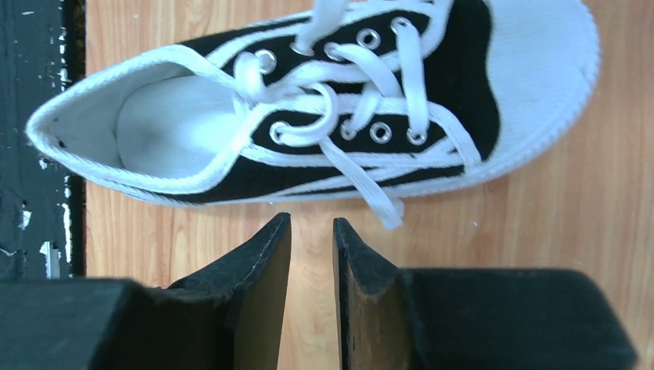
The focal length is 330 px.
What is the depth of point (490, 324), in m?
0.031
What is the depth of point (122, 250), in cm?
22.9
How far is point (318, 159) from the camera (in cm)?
13.4
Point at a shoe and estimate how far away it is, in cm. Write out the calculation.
Location: (378, 100)
Edge pixels: (33, 114), (579, 114)
Apparent size = 579 − 33 = 546 px
Actual size ≈ 21.7 cm
Depth = focal length × actual size / apparent size = 330 × 21.7 / 546 = 13.1 cm
